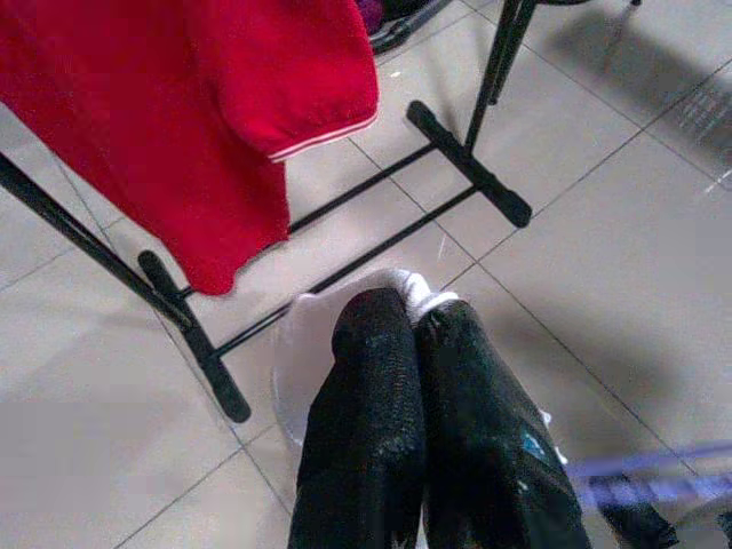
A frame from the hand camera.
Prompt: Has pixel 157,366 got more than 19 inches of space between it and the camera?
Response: yes

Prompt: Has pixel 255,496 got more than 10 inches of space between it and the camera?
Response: yes

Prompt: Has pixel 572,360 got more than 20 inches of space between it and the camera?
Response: yes

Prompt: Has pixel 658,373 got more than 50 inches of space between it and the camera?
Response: no

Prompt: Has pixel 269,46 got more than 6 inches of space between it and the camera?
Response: yes

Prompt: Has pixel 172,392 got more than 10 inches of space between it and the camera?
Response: yes

